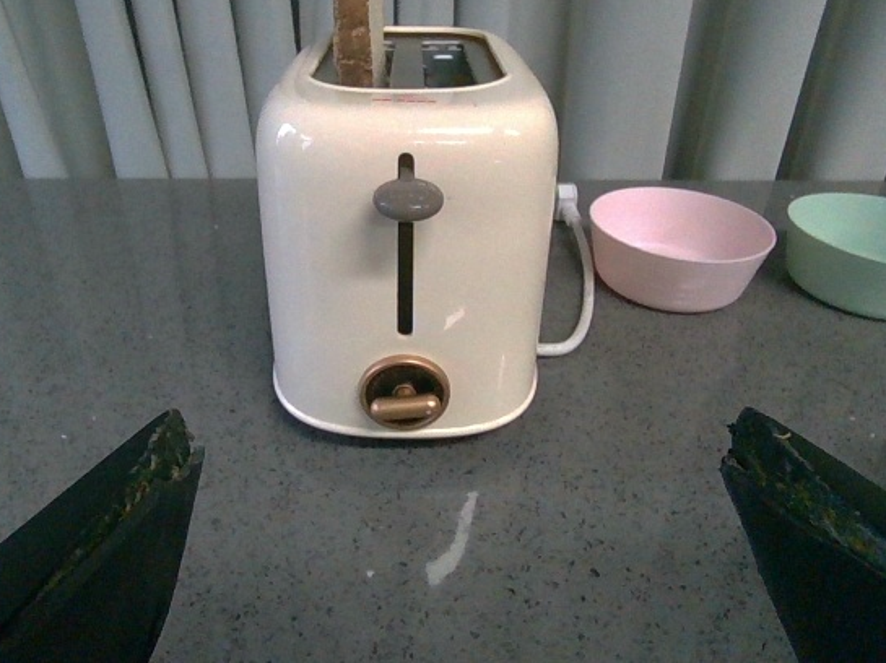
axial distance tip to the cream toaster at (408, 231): 13 centimeters
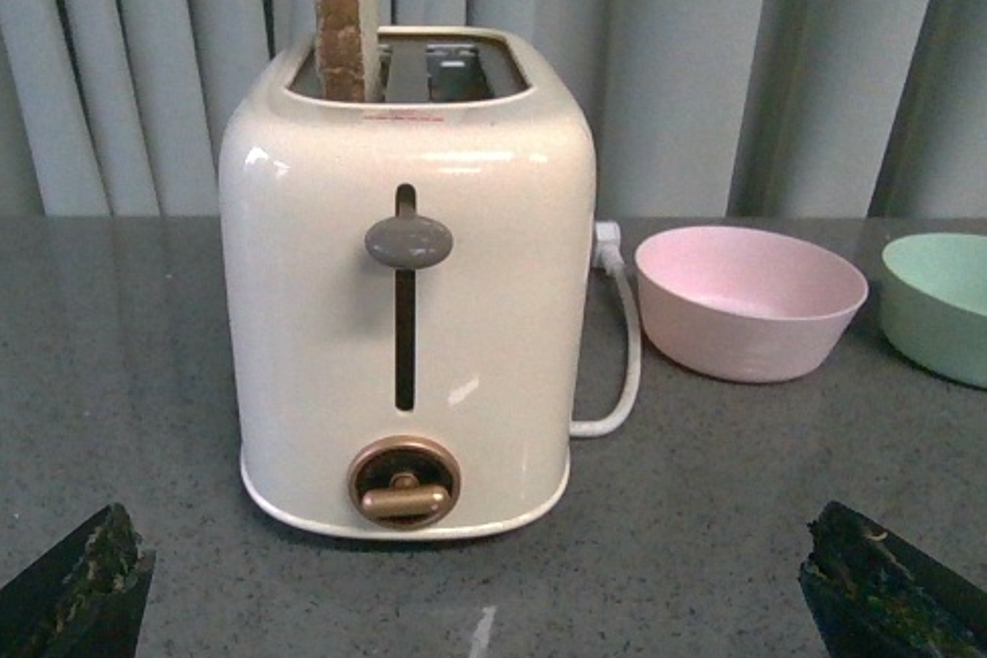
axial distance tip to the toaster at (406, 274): 13 centimeters
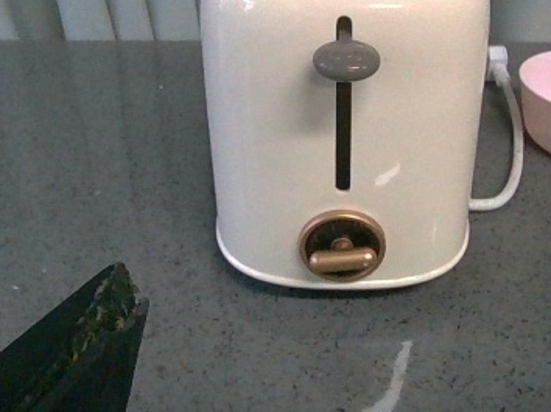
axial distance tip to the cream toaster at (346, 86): 13 centimeters
